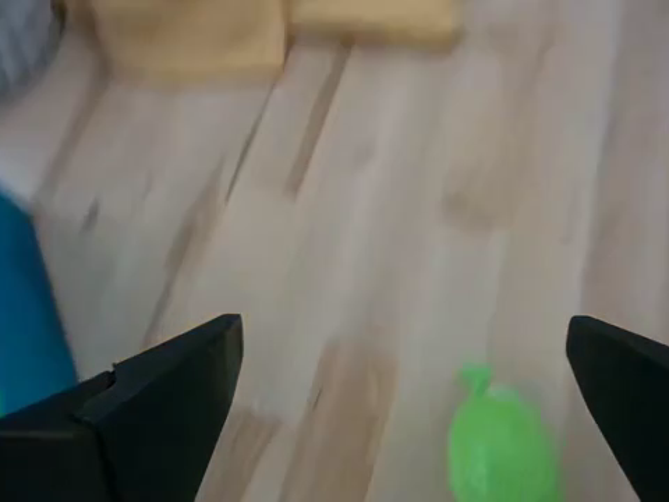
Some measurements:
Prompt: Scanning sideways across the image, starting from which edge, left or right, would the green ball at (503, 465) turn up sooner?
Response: right

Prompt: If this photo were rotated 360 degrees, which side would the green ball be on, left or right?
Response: right

